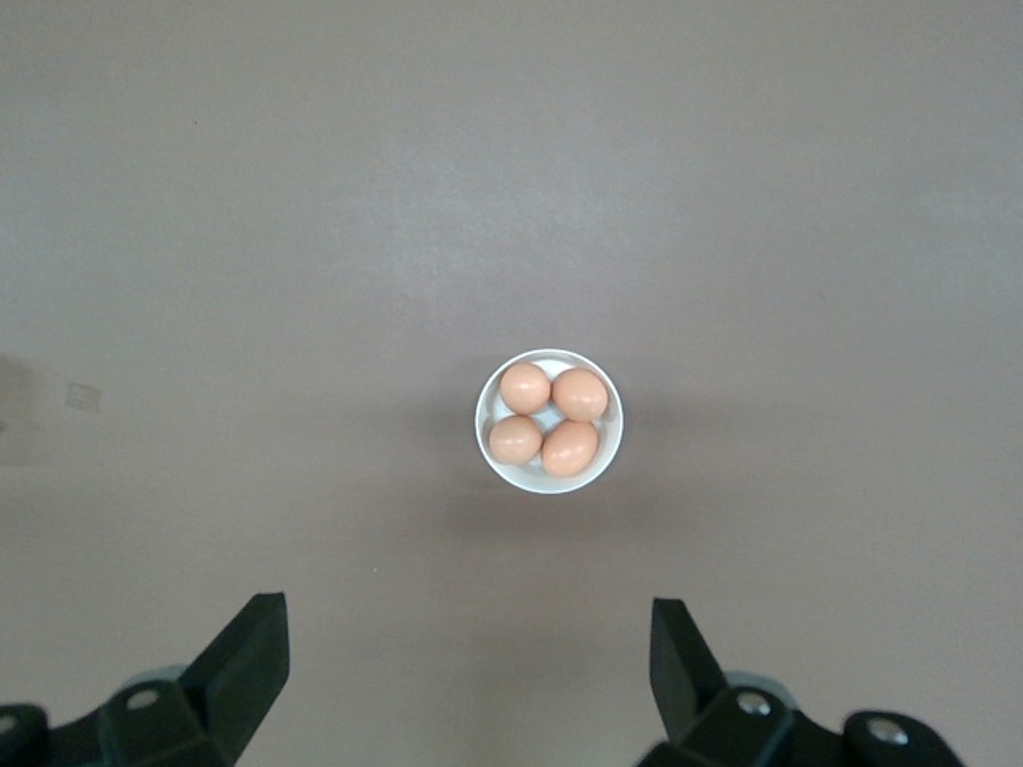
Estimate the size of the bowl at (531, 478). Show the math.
Physical size: about 12.1 cm
Edge pixels: (475, 421), (622, 421)
Size in the image = 622 - 475 = 147 px
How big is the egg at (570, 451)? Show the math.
Physical size: about 4.6 cm
Edge pixels: (570, 421), (570, 476)
Size in the image = 476 - 421 = 55 px
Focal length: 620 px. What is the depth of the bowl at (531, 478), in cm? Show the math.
Distance from the camera = focal length * physical size / size in the image = 620 * 12.1 / 147 = 51.0 cm
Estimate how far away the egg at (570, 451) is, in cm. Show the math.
Distance from the camera = focal length * physical size / size in the image = 620 * 4.6 / 55 = 51.9 cm
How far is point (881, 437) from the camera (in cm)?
55.0
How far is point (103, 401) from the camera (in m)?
0.55
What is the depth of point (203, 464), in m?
0.56
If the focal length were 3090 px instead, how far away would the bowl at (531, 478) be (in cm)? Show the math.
Distance from the camera = focal length * physical size / size in the image = 3090 * 12.1 / 147 = 254.3 cm
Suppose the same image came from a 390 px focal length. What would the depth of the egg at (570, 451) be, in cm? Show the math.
Distance from the camera = focal length * physical size / size in the image = 390 * 4.6 / 55 = 32.6 cm
